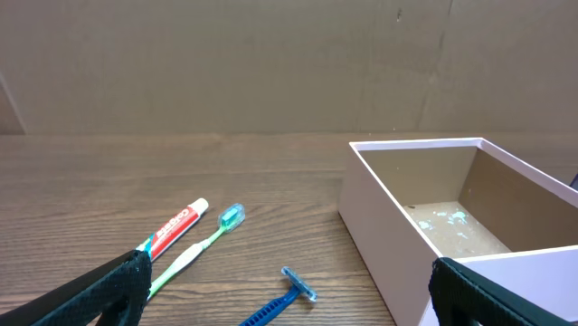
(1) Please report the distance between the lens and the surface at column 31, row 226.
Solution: 34.7 cm.
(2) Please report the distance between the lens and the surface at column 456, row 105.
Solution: 63.7 cm.
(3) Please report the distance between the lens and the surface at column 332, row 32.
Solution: 53.3 cm.
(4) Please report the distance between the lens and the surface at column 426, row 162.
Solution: 38.2 cm.
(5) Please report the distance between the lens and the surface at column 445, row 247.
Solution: 34.3 cm.
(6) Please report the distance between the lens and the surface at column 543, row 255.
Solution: 20.1 cm.
